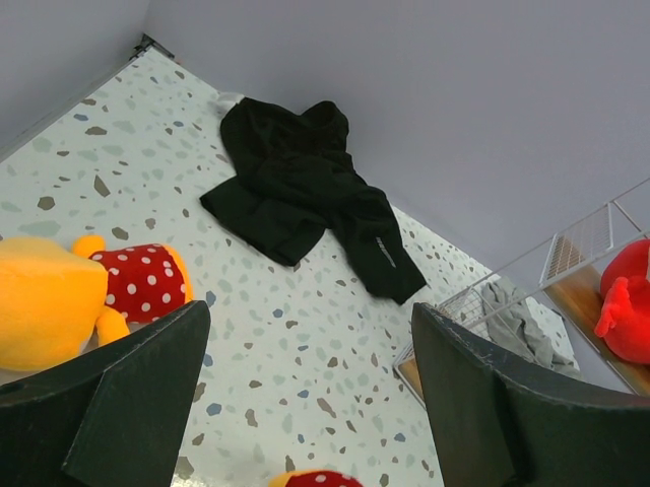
fingertips to the matching orange toy at x=624, y=324 (centimeters):
36.0
lateral gap to the polka-dot bib at x=145, y=291 (centimeters):
15.6 to the left
tool tip to the polka-dot bib at x=145, y=291 along axis (centimeters):
12.3
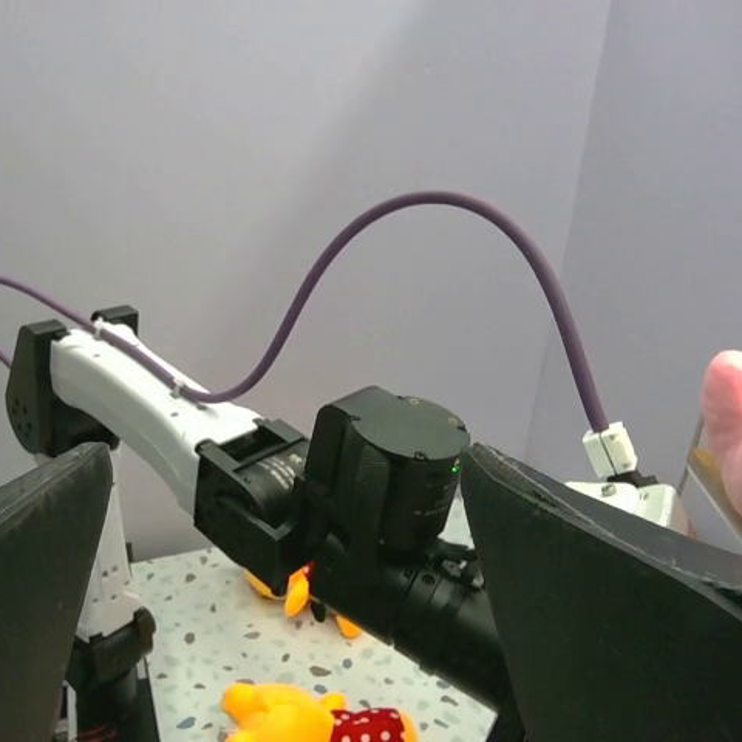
fingertips to the pink stuffed toy at x=736, y=390 (centimeters):
28.3
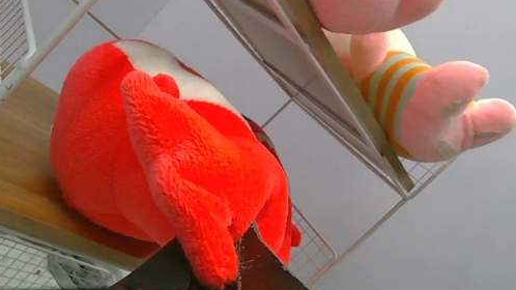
fingertips to the matching orange toy at x=154, y=156 (centimeters):
4.2
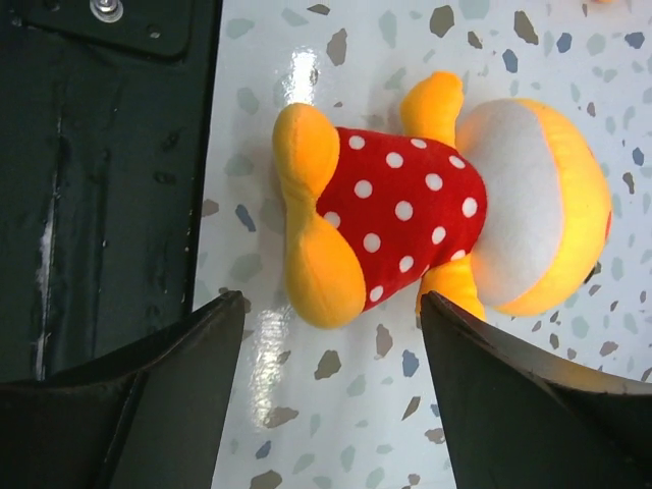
fingertips to the matching orange toy at x=487, y=211 (centimeters):
8.8
